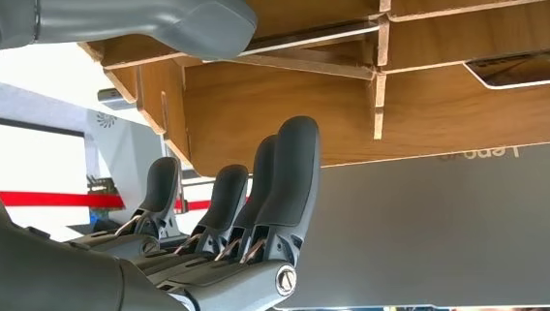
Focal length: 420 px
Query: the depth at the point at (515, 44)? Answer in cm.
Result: 15.8cm.
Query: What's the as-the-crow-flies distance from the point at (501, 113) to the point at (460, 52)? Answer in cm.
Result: 6.0cm.
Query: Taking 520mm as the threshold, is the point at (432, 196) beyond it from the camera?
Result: No.
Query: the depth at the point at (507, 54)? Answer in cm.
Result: 15.8cm.
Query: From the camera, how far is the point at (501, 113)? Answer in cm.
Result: 20.3cm.
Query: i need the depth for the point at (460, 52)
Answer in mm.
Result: 161mm.
